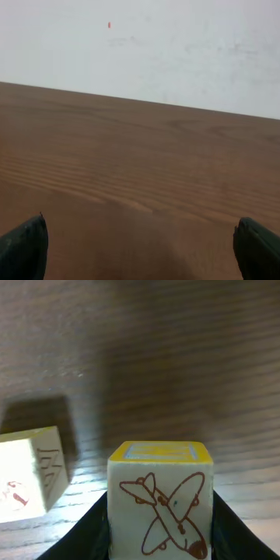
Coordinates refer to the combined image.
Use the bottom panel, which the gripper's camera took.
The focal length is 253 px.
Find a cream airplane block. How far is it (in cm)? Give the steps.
Position in the image: (159, 489)
Edge pixels: (107, 500), (212, 500)
Size in pixels = 212 - 107 = 105 px
Physical size ≈ 2.9 cm
Distance from the camera = focal length * physical size / size in pixels = 253 * 2.9 / 105 = 7.0 cm
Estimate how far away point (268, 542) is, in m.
0.130
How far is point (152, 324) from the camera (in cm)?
11.5
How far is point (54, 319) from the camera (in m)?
0.114
